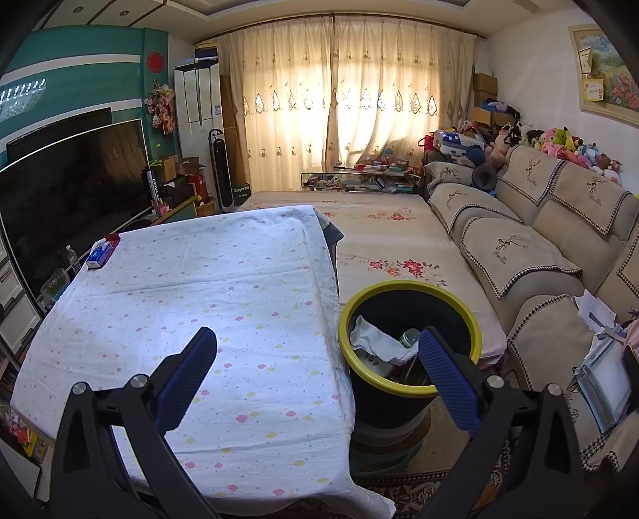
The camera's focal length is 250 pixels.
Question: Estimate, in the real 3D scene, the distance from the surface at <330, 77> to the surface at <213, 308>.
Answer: ~9.2 feet

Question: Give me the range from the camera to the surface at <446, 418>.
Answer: ~2.4 feet

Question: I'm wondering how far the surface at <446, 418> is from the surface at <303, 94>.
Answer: ~9.9 feet

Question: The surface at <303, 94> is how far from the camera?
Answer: ~7.6 feet

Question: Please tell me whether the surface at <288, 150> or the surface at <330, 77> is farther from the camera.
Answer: The surface at <288, 150>

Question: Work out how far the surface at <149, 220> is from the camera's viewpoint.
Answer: ~5.2 feet

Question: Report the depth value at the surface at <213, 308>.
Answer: ~1.1 feet

